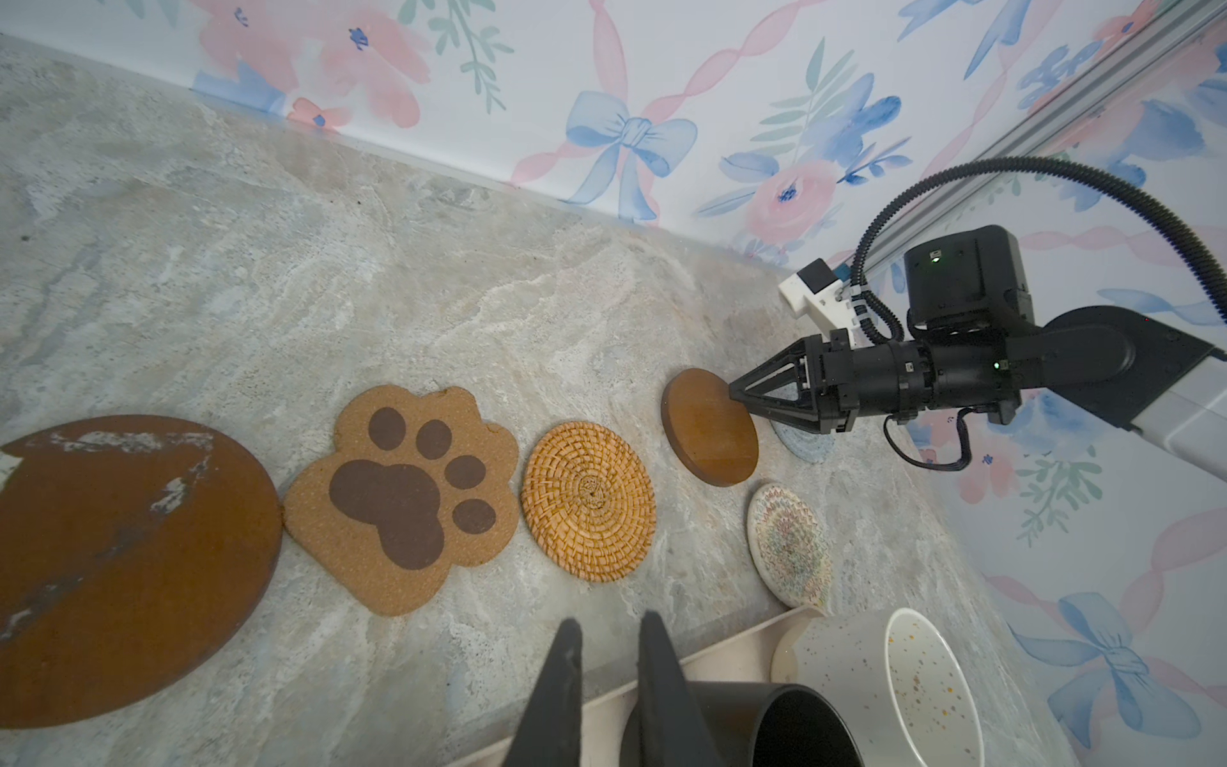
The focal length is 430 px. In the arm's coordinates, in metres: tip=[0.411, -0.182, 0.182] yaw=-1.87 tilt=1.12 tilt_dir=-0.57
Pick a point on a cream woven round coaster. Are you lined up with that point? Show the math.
Cream woven round coaster: at (786, 531)
Going straight down, the gripper lands at: (434, 677)
Error right in the image ≈ 0.287 m
Error up in the image ≈ 0.110 m
Image right, in the arm's axes = (cos(yaw), sin(yaw)) = (cos(-1.87), sin(-1.87)) = (-0.295, -0.956)
Image up, in the arm's axes = (-sin(yaw), cos(yaw)) = (0.956, -0.295)
Move = error right × image right + error up × image up = 0.287 × (-0.295, -0.956) + 0.110 × (0.956, -0.295) = (0.020, -0.307) m
New position = tip + move = (0.411, -0.182) + (0.020, -0.307) = (0.431, -0.489) m
Distance to move = √(0.020² + (-0.307)²) = 0.308 m
Lined up (within 0.02 m)? 0.308 ≥ 0.02, so no
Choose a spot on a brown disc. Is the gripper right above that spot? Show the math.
Brown disc: at (138, 504)
Going straight down, the gripper lands at: (434, 677)
Error right in the image ≈ -0.136 m
Error up in the image ≈ 0.054 m
Image right, in the arm's axes = (cos(yaw), sin(yaw)) = (cos(-1.87), sin(-1.87)) = (-0.295, -0.956)
Image up, in the arm's axes = (-sin(yaw), cos(yaw)) = (0.956, -0.295)
Move = error right × image right + error up × image up = -0.136 × (-0.295, -0.956) + 0.054 × (0.956, -0.295) = (0.092, 0.114) m
New position = tip + move = (0.411, -0.182) + (0.092, 0.114) = (0.503, -0.068) m
Distance to move = √(0.092² + 0.114²) = 0.146 m
Lined up (within 0.02 m)? 0.146 ≥ 0.02, so no
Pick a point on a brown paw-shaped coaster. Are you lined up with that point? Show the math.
Brown paw-shaped coaster: at (402, 507)
Going straight down, the gripper lands at: (434, 677)
Error right in the image ≈ -0.034 m
Error up in the image ≈ 0.073 m
Image right, in the arm's axes = (cos(yaw), sin(yaw)) = (cos(-1.87), sin(-1.87)) = (-0.295, -0.956)
Image up, in the arm's axes = (-sin(yaw), cos(yaw)) = (0.956, -0.295)
Move = error right × image right + error up × image up = -0.034 × (-0.295, -0.956) + 0.073 × (0.956, -0.295) = (0.080, 0.011) m
New position = tip + move = (0.411, -0.182) + (0.080, 0.011) = (0.491, -0.171) m
Distance to move = √(0.080² + 0.011²) = 0.081 m
Lined up (within 0.02 m)? 0.081 ≥ 0.02, so no
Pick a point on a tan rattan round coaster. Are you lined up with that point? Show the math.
Tan rattan round coaster: at (590, 502)
Going straight down, the gripper lands at: (434, 677)
Error right in the image ≈ 0.083 m
Error up in the image ≈ 0.098 m
Image right, in the arm's axes = (cos(yaw), sin(yaw)) = (cos(-1.87), sin(-1.87)) = (-0.295, -0.956)
Image up, in the arm's axes = (-sin(yaw), cos(yaw)) = (0.956, -0.295)
Move = error right × image right + error up × image up = 0.083 × (-0.295, -0.956) + 0.098 × (0.956, -0.295) = (0.069, -0.108) m
New position = tip + move = (0.411, -0.182) + (0.069, -0.108) = (0.480, -0.290) m
Distance to move = √(0.069² + (-0.108)²) = 0.128 m
Lined up (within 0.02 m)? 0.128 ≥ 0.02, so no
